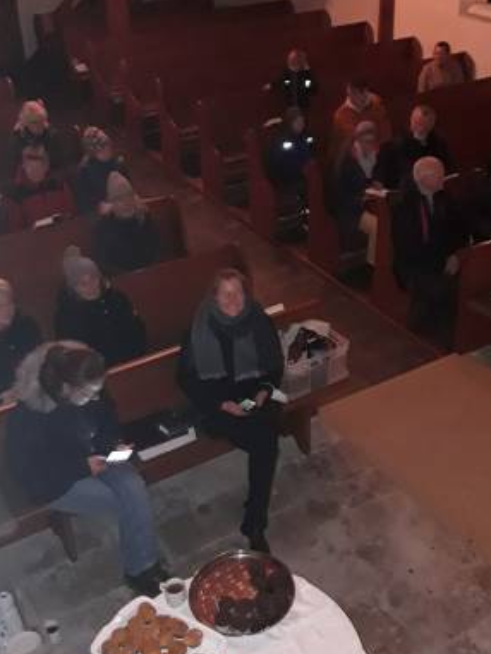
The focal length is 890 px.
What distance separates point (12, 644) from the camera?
421 centimetres

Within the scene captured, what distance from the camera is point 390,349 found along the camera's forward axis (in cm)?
660

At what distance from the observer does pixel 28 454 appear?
4.39m

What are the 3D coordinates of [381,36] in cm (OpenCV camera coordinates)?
(180, -383, 1150)

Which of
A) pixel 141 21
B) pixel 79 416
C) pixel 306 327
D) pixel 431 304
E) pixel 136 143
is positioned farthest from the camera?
pixel 141 21

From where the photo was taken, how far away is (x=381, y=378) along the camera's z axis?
6.28 meters

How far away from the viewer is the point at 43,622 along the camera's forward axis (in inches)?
176

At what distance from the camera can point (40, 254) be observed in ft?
19.9

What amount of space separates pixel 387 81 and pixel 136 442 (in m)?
6.88

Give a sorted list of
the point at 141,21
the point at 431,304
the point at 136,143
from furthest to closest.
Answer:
the point at 141,21
the point at 136,143
the point at 431,304

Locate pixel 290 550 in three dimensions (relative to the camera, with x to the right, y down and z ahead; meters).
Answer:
(0.25, 1.20, 4.83)

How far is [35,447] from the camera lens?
437cm

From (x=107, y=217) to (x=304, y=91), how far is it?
11.3ft

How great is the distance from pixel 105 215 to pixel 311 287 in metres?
2.04

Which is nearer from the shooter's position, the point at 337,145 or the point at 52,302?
the point at 52,302

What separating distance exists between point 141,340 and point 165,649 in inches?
89.6

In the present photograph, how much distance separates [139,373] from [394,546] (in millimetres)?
1676

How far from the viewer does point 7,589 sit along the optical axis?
469 cm

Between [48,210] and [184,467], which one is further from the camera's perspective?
[48,210]

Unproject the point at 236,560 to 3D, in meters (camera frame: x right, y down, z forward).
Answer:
(-0.04, 0.96, 3.71)

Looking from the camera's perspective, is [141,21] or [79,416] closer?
[79,416]

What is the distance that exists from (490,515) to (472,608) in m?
0.72

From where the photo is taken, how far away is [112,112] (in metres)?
10.8
